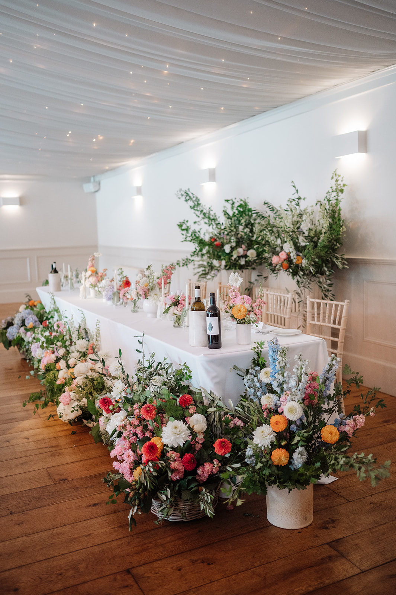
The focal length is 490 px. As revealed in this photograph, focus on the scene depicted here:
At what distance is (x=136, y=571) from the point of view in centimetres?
211

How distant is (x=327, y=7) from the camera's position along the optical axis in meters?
2.82

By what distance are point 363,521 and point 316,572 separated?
484 millimetres

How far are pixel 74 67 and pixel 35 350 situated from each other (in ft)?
8.49

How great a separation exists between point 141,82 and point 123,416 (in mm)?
2965

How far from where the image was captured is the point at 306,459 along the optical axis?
2.19 meters

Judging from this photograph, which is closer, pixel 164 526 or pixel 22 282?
pixel 164 526

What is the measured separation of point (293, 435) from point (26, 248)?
939 centimetres

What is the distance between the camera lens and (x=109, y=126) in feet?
19.2

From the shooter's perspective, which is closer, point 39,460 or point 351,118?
point 39,460

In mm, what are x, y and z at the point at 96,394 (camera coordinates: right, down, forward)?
(-752, 718, 3582)

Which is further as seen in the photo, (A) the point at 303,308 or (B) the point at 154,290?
(A) the point at 303,308

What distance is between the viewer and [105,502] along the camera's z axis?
2.70m

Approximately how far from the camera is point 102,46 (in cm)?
338

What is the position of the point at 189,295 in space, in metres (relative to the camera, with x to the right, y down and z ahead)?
(-0.07, -0.01, 3.86)

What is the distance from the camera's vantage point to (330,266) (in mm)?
4547

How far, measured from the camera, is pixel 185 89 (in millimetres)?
4457

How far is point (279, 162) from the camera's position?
5.43 m

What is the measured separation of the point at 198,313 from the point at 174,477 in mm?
883

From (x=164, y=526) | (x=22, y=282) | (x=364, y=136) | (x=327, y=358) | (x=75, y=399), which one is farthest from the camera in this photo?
(x=22, y=282)

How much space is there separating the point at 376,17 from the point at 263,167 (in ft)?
8.92

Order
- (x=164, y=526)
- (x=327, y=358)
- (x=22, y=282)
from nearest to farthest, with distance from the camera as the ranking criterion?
(x=164, y=526) → (x=327, y=358) → (x=22, y=282)

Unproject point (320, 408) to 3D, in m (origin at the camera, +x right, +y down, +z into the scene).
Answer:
(0.58, 0.53, 2.30)
